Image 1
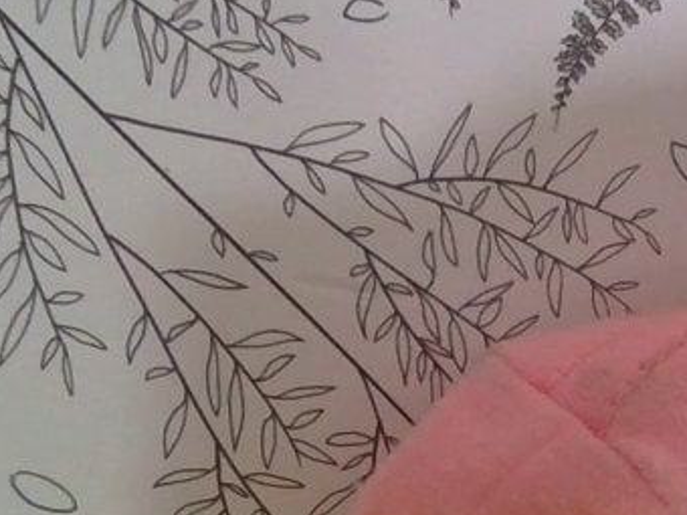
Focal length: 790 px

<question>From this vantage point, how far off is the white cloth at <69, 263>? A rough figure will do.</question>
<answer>Around 9 cm.</answer>
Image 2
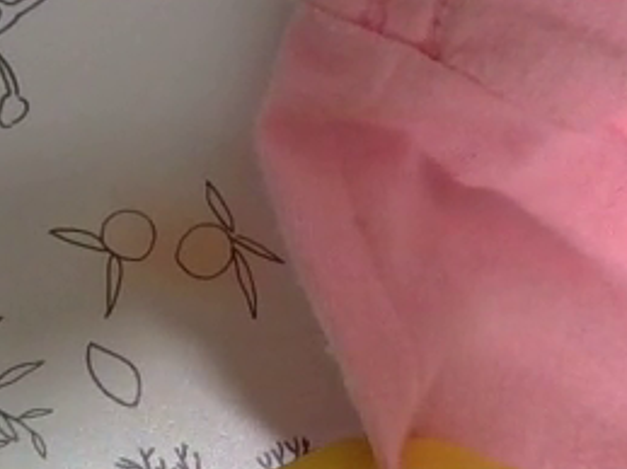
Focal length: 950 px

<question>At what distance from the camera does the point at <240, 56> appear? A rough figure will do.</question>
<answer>Around 11 cm.</answer>
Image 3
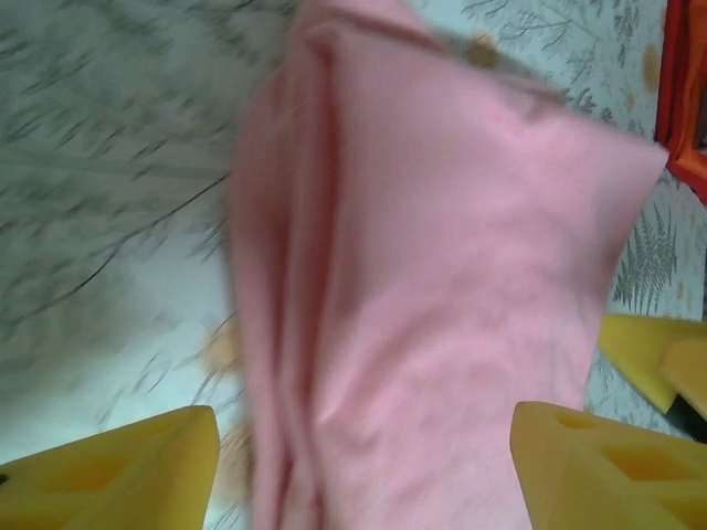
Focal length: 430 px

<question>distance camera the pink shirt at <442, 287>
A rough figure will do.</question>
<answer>Around 14 cm.</answer>
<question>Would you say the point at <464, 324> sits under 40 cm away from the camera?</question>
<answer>Yes.</answer>
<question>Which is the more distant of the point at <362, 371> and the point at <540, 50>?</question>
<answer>The point at <540, 50>.</answer>
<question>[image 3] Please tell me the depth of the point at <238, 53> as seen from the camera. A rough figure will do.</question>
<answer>Around 13 cm.</answer>
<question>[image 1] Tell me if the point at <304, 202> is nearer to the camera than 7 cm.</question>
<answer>No.</answer>
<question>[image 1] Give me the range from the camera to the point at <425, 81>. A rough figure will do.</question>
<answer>Around 10 cm.</answer>
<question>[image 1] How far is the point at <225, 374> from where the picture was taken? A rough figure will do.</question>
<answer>Around 9 cm.</answer>
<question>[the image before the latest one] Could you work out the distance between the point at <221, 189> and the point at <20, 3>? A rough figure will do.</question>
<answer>Around 3 cm.</answer>
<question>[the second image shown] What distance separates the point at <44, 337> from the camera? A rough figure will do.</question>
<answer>Around 11 cm.</answer>
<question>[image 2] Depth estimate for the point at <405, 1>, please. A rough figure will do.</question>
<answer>Around 11 cm.</answer>
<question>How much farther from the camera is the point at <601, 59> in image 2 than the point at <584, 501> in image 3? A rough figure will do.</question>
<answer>5 cm.</answer>
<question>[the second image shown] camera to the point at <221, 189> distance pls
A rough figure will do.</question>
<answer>Around 11 cm.</answer>
